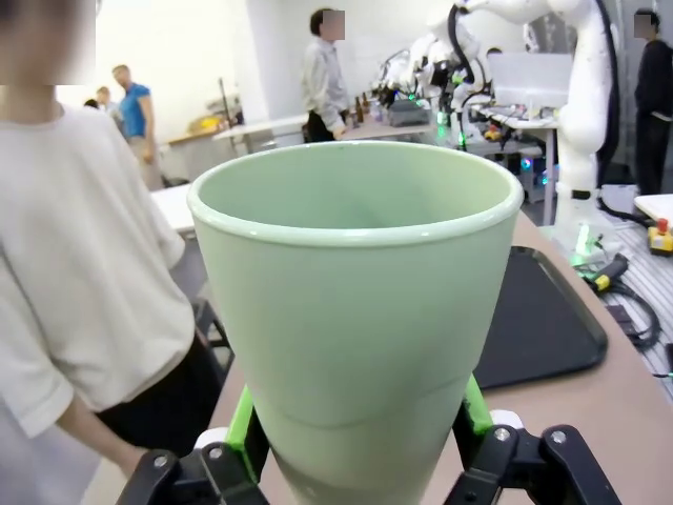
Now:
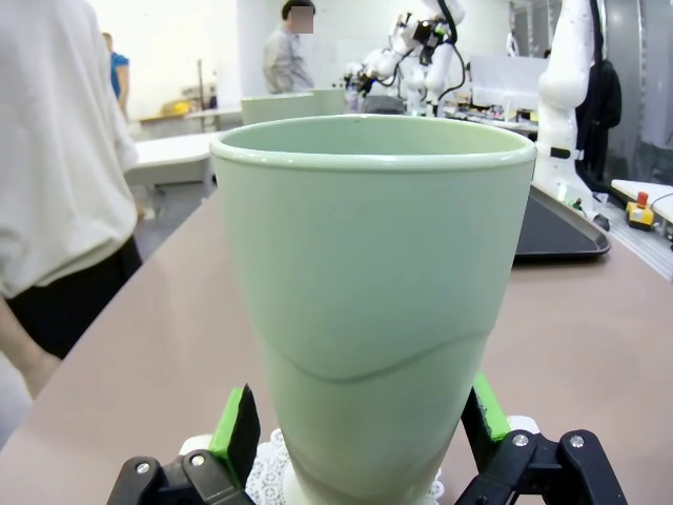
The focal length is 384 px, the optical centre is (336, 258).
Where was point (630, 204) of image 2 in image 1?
[651, 230]
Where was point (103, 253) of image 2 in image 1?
[173, 364]
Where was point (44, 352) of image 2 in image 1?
[136, 448]
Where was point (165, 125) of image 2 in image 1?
[195, 145]
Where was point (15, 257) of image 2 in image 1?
[99, 383]
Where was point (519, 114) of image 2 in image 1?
[543, 109]
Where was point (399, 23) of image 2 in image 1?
[414, 66]
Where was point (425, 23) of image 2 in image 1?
[442, 66]
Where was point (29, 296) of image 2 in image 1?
[117, 409]
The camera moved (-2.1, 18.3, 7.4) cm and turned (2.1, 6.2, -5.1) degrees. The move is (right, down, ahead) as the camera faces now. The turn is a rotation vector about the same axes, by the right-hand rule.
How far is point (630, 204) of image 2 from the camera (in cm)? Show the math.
Match in image 1: (651, 230)
Lens distortion: too large to triangulate
Depth by eye ≈ 85.7 cm
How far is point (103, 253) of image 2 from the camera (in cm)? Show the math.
Match in image 1: (173, 364)
Lens distortion: too large to triangulate
Depth by eye ≈ 49.4 cm
